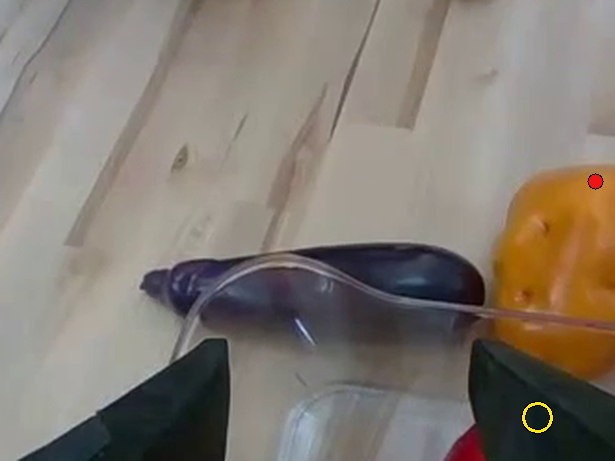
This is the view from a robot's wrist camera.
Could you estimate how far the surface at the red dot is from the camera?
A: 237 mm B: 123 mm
A
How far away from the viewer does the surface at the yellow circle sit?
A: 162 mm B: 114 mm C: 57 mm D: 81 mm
D
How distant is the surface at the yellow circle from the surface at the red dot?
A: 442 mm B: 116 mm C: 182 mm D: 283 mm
C
